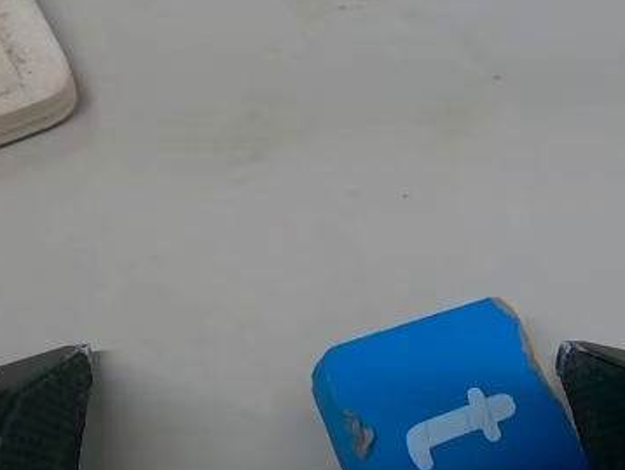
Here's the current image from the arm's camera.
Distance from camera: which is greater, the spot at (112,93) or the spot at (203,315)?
the spot at (112,93)
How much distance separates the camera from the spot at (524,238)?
11.9 centimeters
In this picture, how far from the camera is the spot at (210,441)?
9.7 centimeters
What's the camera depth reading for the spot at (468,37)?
14.4 centimeters
